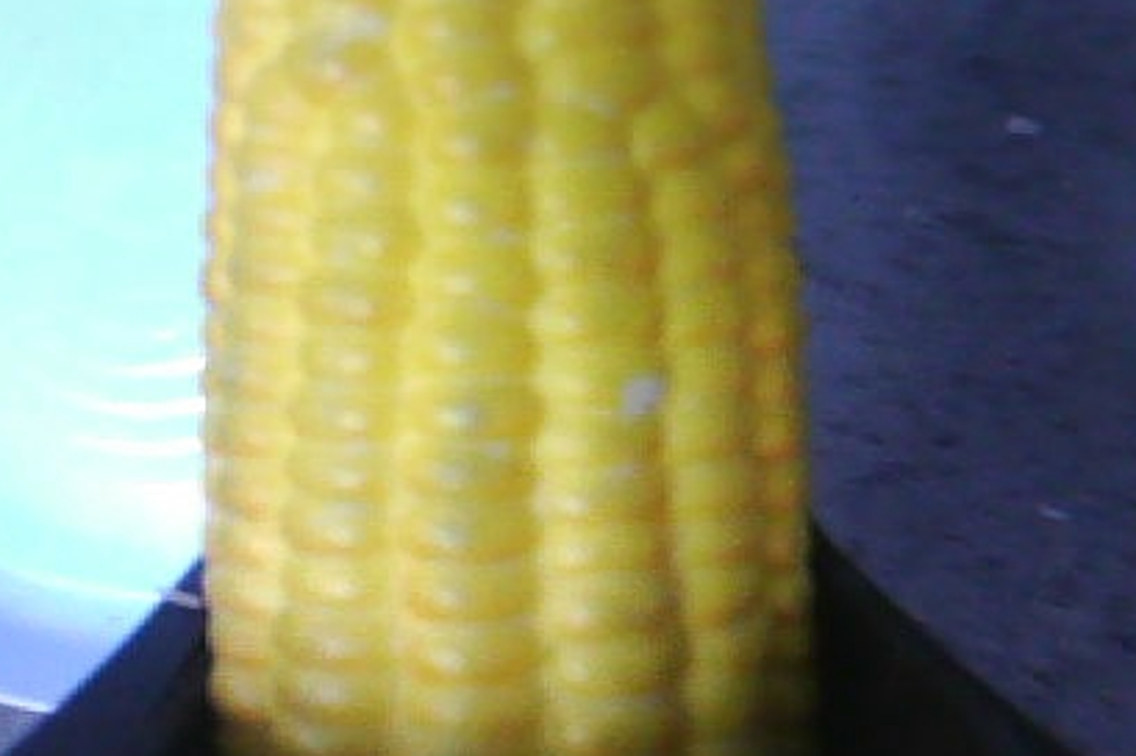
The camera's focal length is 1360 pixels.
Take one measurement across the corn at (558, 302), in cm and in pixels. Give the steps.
Real span ≈ 4.0 cm
Edge pixels: (211, 307), (797, 299)
Span in the image = sqrt((797 - 211)^2 + (307 - 299)^2) = 586 px
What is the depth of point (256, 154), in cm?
9.0
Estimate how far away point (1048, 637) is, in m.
0.212
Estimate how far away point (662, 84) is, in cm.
8.8
